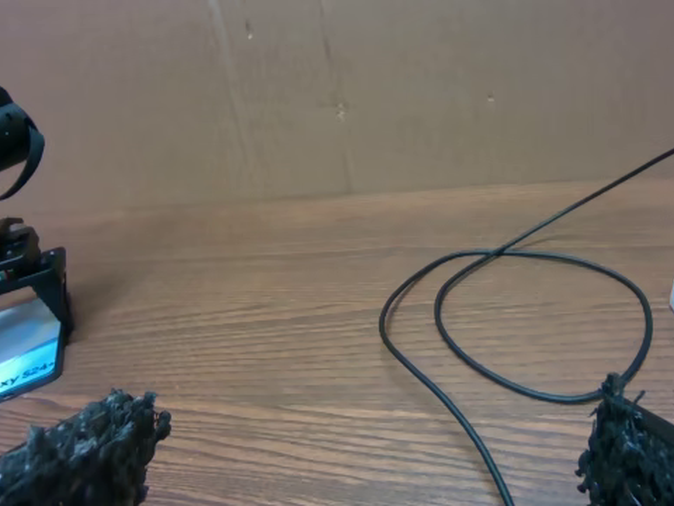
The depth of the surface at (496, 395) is 306 mm.
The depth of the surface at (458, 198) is 577 mm.
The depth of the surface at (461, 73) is 541 mm.
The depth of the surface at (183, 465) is 309 mm.
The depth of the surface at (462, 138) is 580 mm.
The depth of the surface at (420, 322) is 387 mm.
